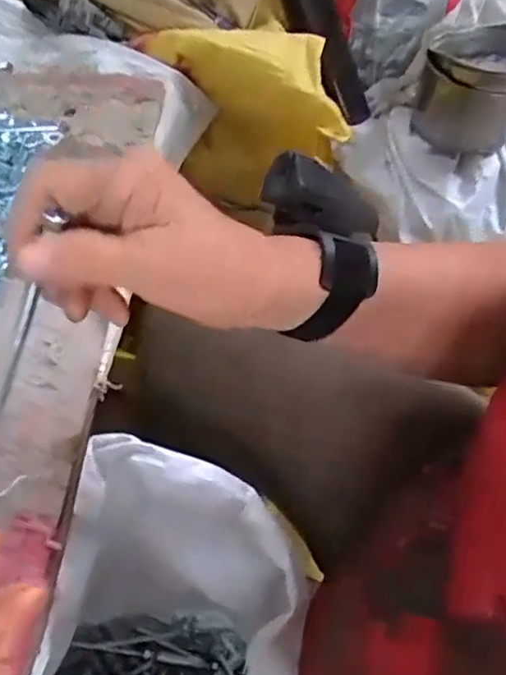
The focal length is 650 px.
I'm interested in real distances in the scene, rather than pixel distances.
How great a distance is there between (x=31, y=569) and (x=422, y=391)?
0.957 ft

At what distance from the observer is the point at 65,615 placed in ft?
1.468

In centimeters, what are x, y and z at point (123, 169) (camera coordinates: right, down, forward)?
(-5.7, -7.5, 28.8)

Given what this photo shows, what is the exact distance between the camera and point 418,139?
86.4 centimetres

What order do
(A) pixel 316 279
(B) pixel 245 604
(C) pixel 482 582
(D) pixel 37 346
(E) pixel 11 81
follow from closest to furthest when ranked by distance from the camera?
(C) pixel 482 582 < (A) pixel 316 279 < (D) pixel 37 346 < (B) pixel 245 604 < (E) pixel 11 81

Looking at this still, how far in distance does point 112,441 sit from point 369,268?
234mm

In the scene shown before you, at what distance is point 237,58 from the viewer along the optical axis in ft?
2.043

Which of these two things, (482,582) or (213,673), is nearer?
(482,582)

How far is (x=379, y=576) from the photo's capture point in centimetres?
35.3

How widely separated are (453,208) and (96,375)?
1.776 feet

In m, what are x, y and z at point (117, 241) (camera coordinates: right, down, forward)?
(-0.058, -0.042, 0.281)

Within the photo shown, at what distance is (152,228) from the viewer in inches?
11.37

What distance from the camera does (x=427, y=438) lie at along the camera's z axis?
499 mm

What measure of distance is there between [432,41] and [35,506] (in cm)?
79.3

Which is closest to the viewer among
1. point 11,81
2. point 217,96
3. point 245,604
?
point 245,604

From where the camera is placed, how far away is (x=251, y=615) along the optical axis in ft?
1.728

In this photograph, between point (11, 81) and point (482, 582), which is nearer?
point (482, 582)

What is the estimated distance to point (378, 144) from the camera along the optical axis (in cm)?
83.4

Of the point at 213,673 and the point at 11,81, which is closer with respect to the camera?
the point at 11,81

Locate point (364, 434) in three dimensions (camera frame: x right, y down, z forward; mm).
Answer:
(87, 76, 515)

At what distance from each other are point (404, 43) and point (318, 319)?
27.69 inches

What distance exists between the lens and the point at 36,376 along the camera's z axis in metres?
0.414

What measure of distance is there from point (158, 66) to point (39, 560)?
0.467 meters
